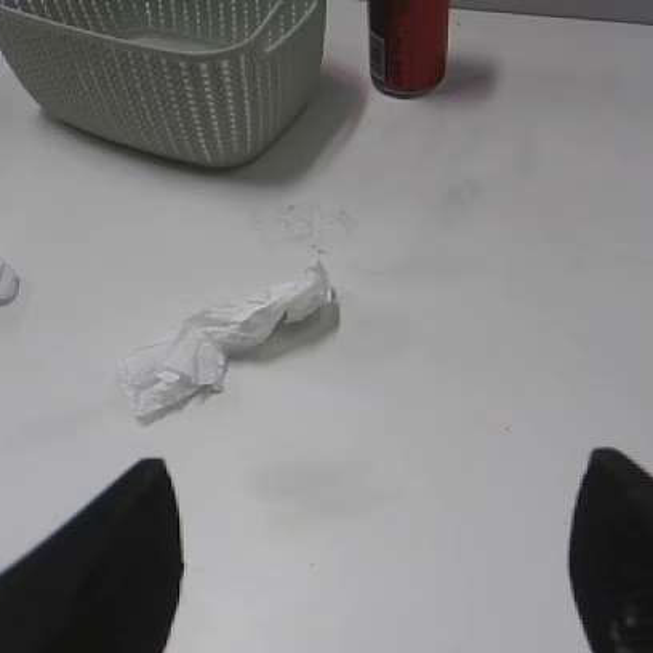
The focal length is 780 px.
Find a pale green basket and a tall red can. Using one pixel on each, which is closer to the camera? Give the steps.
Pale green basket: pixel (159, 71), depth ≈ 44.6 cm
Tall red can: pixel (405, 45), depth ≈ 52.8 cm
Comparison: 44.6 < 52.8
Answer: pale green basket
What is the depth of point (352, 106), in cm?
55.0
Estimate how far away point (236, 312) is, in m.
0.413
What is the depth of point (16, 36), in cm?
48.8
